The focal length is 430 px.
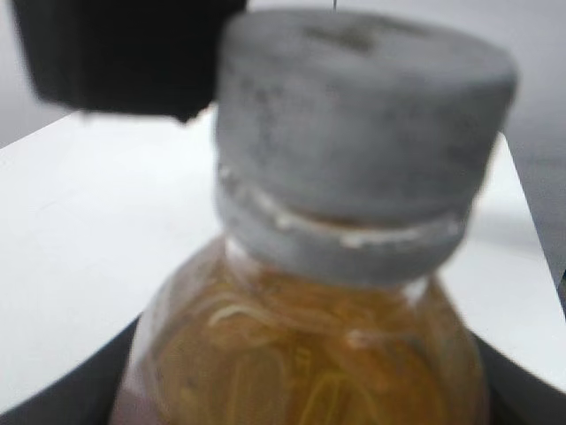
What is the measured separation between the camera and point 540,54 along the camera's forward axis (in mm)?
524

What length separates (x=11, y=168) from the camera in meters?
0.451

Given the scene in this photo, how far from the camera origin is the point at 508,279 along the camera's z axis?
0.301 m

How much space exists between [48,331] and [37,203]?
0.168 meters

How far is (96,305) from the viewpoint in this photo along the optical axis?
283mm

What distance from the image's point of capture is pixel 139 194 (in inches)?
16.06

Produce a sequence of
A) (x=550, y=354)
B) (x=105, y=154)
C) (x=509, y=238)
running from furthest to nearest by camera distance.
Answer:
(x=105, y=154), (x=509, y=238), (x=550, y=354)

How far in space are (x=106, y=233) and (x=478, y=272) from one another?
28.4cm

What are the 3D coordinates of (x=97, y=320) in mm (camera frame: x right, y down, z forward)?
(-115, 76, 271)

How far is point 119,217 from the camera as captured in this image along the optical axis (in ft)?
1.225

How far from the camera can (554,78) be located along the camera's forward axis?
530 millimetres

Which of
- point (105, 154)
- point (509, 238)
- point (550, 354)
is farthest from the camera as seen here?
point (105, 154)

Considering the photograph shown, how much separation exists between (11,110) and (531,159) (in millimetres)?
725

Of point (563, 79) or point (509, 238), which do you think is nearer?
point (509, 238)

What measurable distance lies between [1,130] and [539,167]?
0.745 metres

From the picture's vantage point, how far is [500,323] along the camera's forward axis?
26.7 cm

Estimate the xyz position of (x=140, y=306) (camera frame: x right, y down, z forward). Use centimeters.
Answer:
(-9.2, 7.0, 28.1)

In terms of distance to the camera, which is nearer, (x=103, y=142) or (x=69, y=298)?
(x=69, y=298)

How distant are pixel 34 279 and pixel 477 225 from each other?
0.336m

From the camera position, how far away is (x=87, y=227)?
1.184 ft

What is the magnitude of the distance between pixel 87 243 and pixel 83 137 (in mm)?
226

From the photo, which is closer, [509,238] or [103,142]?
[509,238]

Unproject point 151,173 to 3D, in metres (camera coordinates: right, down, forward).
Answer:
(-0.134, -0.025, 0.445)
